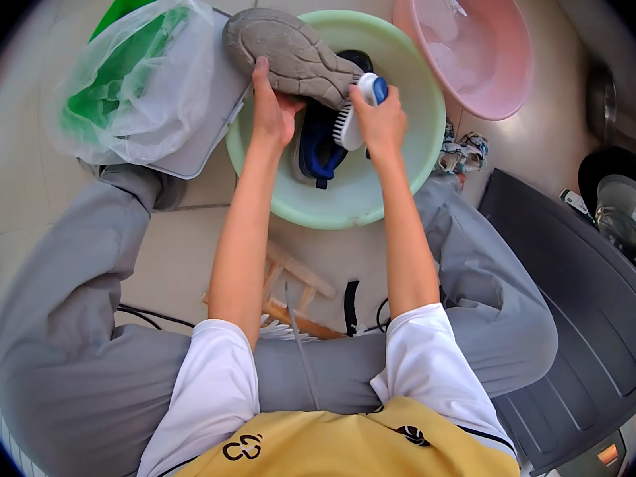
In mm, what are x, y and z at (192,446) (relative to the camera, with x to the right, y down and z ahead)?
(-103, 166, 123)

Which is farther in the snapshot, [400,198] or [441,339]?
[400,198]

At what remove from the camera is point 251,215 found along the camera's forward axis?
27.5 centimetres

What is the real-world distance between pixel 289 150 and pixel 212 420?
41.9cm

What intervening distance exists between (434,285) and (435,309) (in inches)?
1.37

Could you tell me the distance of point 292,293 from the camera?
579 millimetres

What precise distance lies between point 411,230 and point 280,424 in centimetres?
25.8

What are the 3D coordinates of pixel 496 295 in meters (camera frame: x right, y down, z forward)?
(0.255, 0.079, 0.274)

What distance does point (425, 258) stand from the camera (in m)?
0.288

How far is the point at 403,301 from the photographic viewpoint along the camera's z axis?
285 mm

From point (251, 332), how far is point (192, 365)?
0.093 meters

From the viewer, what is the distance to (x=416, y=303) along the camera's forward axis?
10.93 inches

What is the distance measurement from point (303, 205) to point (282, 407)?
30.7cm

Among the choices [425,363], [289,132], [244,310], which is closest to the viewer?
[425,363]

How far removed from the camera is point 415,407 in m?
0.176

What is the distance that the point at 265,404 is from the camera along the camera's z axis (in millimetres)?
245

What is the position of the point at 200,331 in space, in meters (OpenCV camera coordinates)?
(-0.125, 0.097, 0.225)

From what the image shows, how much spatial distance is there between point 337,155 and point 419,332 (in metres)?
0.294

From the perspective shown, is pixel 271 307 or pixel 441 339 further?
pixel 271 307

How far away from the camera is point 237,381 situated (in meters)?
0.199

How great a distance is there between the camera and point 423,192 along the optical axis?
461 mm

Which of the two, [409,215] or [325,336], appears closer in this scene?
[409,215]

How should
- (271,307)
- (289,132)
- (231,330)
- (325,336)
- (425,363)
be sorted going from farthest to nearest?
(325,336) → (271,307) → (289,132) → (231,330) → (425,363)
